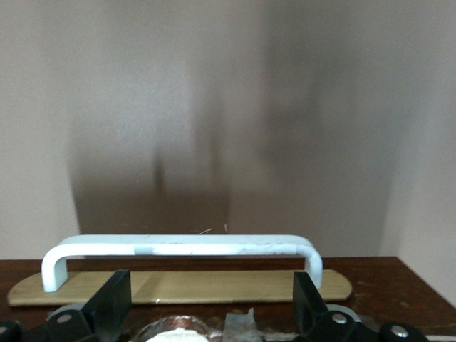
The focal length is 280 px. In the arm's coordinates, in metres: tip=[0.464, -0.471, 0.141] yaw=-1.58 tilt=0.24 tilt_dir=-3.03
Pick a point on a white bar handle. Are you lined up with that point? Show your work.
White bar handle: pixel (80, 245)
Where the gripper would land: (216, 187)
Gap right in the image ≈ -0.076 m
Gap up in the image ≈ 0.022 m (measured in the arm's xy plane; from this camera angle, the point appears below the landing spot)
Image right, in the arm's axes = (cos(yaw), sin(yaw)) = (cos(-1.58), sin(-1.58)) = (-0.009, -1.000)
Image up, in the arm's axes = (-sin(yaw), cos(yaw)) = (1.000, -0.009)
Move = gap right × image right + gap up × image up = -0.076 × (-0.009, -1.000) + 0.022 × (1.000, -0.009) = (0.023, 0.076) m
New position = tip + move = (0.464, -0.471) + (0.023, 0.076) = (0.487, -0.395) m
Distance to move = √(0.023² + 0.076²) = 0.079 m
Lined up (within 0.02 m)? 0.079 ≥ 0.02, so no
